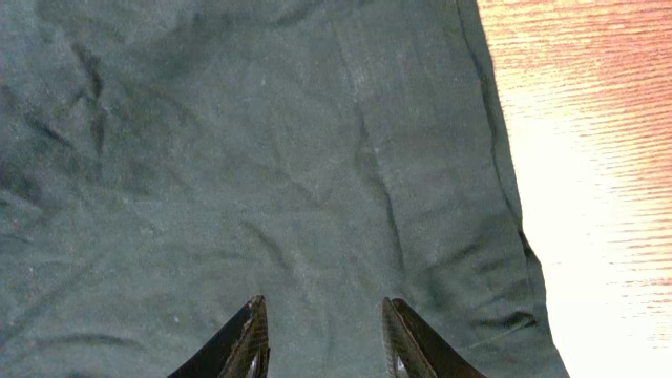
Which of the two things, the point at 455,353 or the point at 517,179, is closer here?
the point at 455,353

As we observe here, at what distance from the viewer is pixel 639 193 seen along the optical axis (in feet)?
0.499

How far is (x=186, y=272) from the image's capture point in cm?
17.3

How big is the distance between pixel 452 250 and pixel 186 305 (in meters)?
0.137

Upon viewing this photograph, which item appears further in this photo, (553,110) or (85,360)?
(85,360)

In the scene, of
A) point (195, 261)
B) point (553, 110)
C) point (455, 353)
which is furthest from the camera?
point (195, 261)

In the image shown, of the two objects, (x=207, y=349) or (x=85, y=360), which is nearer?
(x=207, y=349)

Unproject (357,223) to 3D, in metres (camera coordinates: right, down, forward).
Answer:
(0.012, 0.017, 0.163)

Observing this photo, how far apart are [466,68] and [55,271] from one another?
230 mm

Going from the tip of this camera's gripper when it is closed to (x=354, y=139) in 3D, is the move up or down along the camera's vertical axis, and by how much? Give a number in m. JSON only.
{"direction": "up", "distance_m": 0.057}

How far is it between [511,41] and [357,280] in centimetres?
13.0

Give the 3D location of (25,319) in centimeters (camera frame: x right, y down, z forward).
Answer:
(-16.6, 7.1, 18.2)

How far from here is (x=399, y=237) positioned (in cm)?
16.3

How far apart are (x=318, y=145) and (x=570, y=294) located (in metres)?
0.138

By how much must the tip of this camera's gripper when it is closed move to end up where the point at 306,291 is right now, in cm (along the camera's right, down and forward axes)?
(-1.3, 1.7, 7.4)

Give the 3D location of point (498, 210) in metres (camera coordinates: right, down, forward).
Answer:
(0.077, 0.011, 0.158)

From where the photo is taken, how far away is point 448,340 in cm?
16.7

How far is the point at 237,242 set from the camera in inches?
6.66

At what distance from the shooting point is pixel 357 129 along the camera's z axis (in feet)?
0.519

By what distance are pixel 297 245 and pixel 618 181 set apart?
0.150m

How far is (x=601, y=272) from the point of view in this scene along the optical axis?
6.19 inches

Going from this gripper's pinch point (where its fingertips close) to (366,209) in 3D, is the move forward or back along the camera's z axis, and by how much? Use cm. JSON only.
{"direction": "forward", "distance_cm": 6.8}

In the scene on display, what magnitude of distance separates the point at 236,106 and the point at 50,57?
96 millimetres

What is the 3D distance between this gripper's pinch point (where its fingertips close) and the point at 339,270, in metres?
0.072

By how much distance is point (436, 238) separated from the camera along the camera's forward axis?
161 millimetres

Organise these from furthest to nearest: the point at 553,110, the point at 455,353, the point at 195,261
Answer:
1. the point at 195,261
2. the point at 553,110
3. the point at 455,353

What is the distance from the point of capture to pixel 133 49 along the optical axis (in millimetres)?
162
